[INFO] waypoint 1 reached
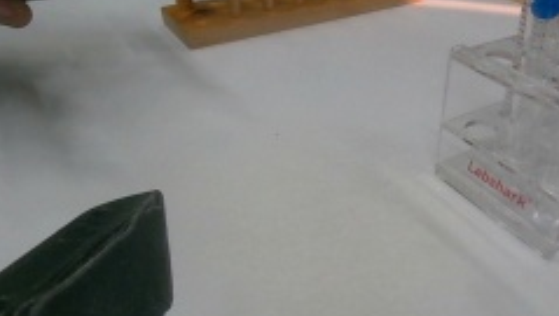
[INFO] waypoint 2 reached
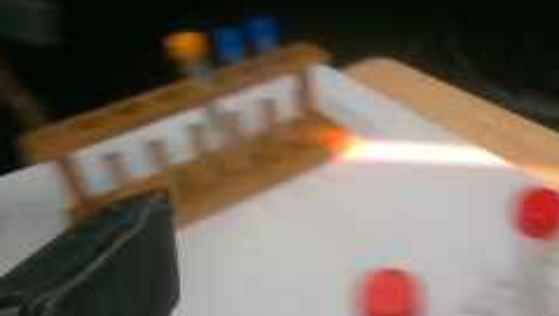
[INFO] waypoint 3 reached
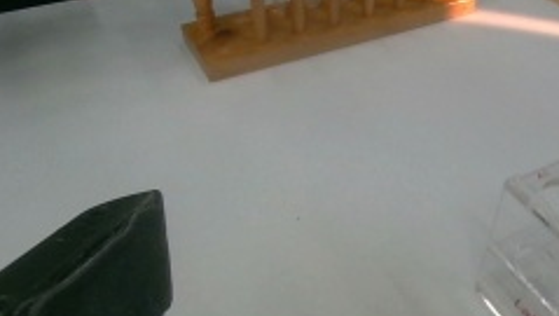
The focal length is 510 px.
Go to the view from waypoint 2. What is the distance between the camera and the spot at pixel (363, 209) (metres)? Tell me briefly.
Its depth is about 0.392 metres.
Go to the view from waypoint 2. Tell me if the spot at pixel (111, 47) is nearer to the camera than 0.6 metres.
no
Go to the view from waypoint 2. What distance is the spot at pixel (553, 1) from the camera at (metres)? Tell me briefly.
It's 1.308 metres away.
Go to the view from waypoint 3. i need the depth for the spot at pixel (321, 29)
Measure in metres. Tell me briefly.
Close to 0.396 metres.
